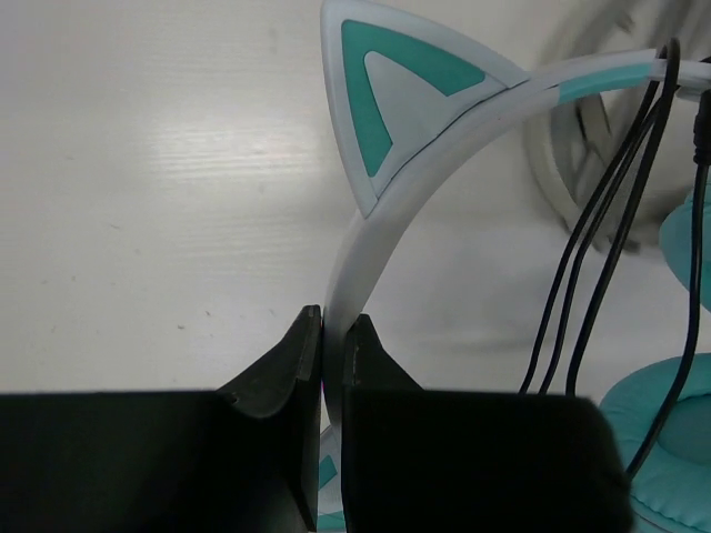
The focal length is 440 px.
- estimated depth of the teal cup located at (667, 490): 152 mm
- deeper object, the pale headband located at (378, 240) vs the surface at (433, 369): The surface at (433, 369)
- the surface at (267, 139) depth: 314 mm
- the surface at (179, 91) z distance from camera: 304 mm
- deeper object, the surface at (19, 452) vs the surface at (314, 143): The surface at (314, 143)
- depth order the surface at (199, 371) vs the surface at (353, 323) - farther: The surface at (199, 371)
